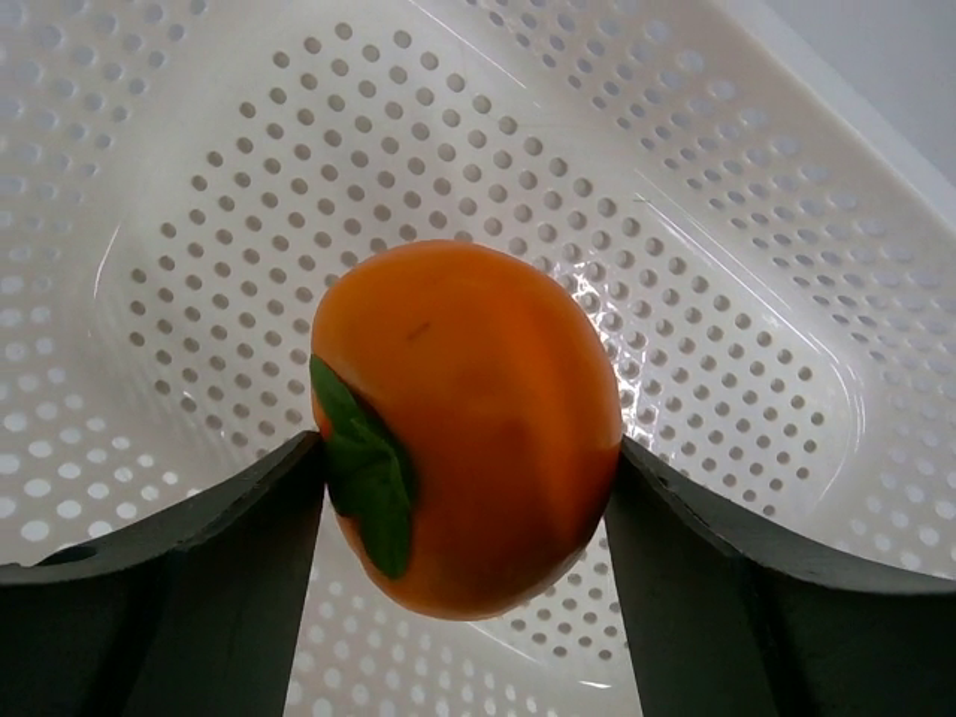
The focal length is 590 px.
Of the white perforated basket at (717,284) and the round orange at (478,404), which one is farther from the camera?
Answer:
The white perforated basket.
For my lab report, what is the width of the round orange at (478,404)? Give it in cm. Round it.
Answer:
Approximately 7 cm.
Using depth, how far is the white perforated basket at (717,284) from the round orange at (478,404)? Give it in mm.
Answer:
Approximately 150 mm.
